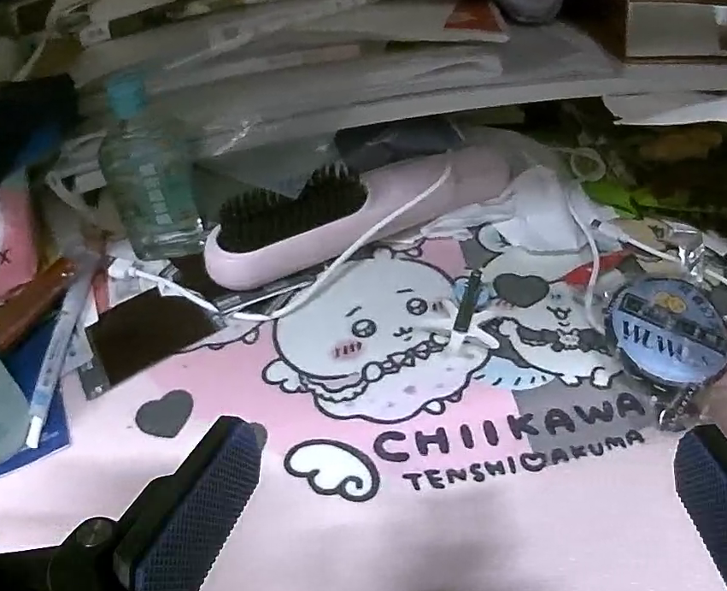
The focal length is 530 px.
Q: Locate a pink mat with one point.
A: (463,552)
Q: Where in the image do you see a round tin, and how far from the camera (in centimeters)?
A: (666,333), 21.5 cm
